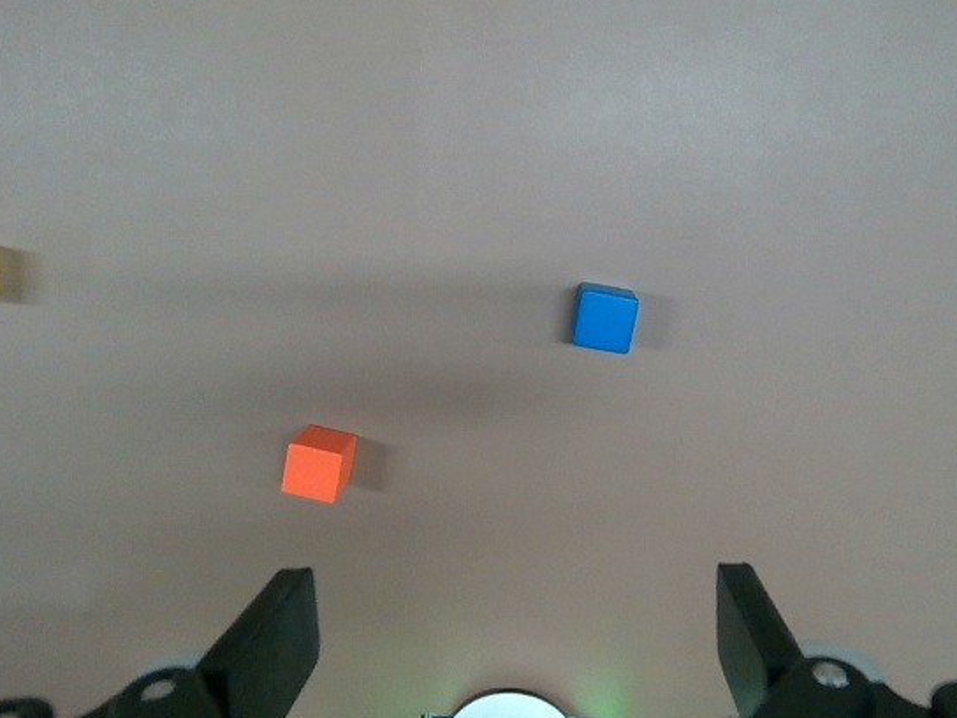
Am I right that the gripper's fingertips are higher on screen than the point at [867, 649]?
Yes.
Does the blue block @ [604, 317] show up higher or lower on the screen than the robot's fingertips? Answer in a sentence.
The blue block @ [604, 317] is higher in the picture.
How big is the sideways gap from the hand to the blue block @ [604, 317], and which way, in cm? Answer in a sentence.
The side offset from the fingertips to the blue block @ [604, 317] works out to 5.1 cm to the right.
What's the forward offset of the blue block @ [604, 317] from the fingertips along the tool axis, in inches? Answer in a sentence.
In the pointing direction, the distance still to close between the jaws and the blue block @ [604, 317] is 16.8 in.
